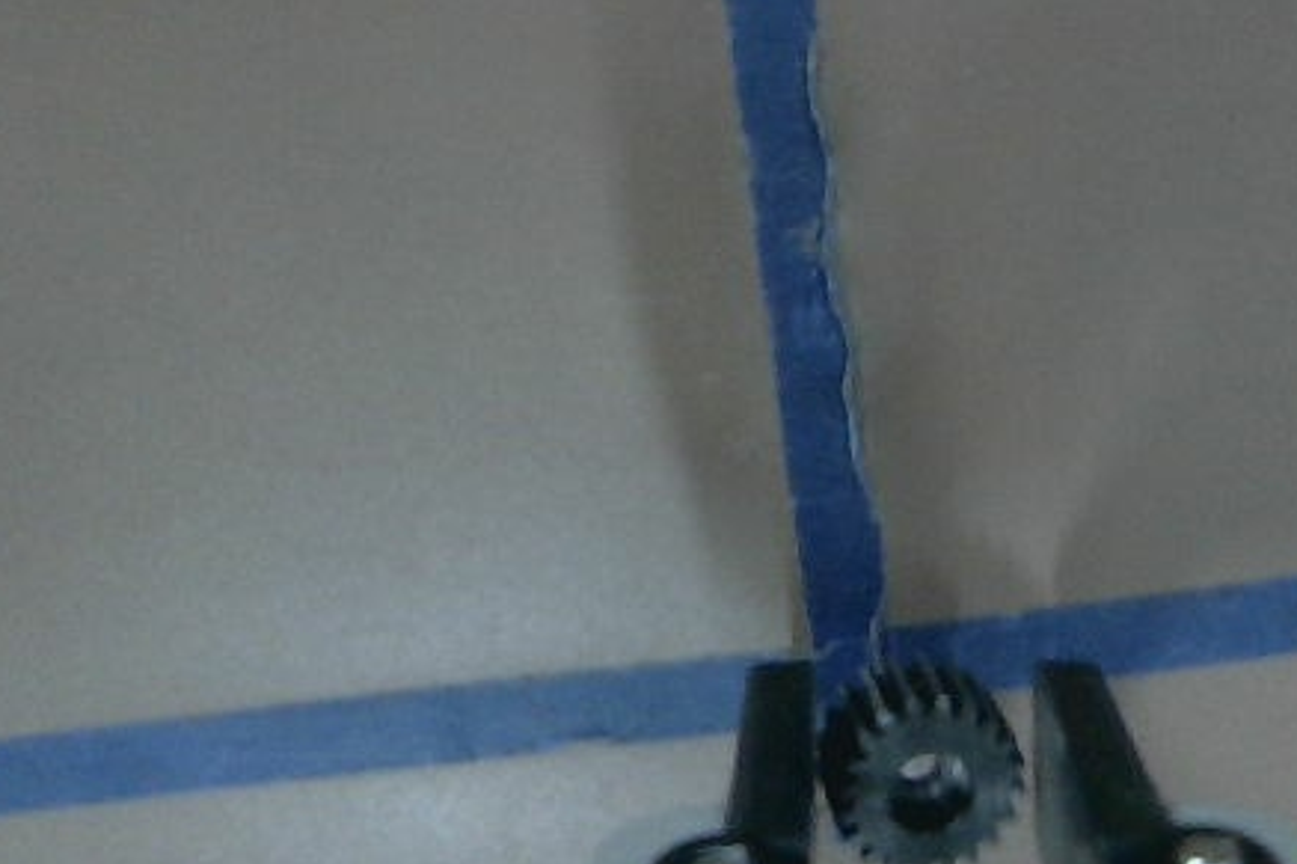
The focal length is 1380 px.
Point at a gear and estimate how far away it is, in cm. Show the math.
Location: (918, 743)
Edges: (885, 670), (955, 862)
Apparent size = √((955 - 885)² + (862 - 670)²) = 204 px
Physical size ≈ 2.2 cm
Distance = focal length × physical size / apparent size = 1380 × 2.2 / 204 = 14.9 cm
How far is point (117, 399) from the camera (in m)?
0.161
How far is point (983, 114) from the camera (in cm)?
15.5
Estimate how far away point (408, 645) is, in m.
0.166
